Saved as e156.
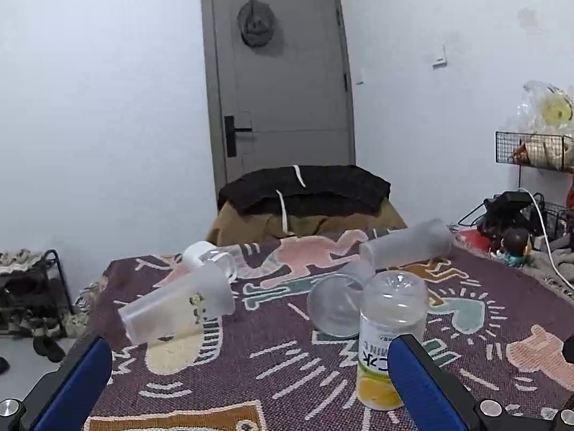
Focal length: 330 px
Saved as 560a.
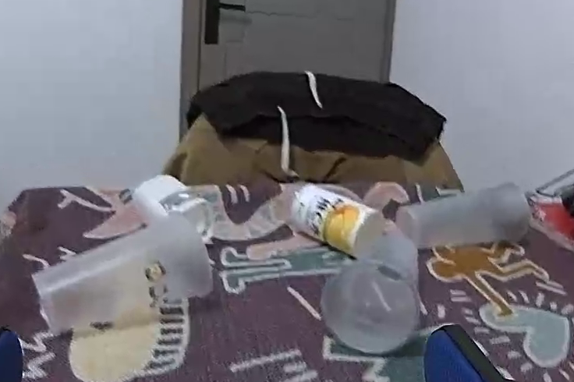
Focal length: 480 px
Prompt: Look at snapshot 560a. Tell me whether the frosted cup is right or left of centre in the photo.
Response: Left

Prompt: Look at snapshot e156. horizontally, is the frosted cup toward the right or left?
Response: Left

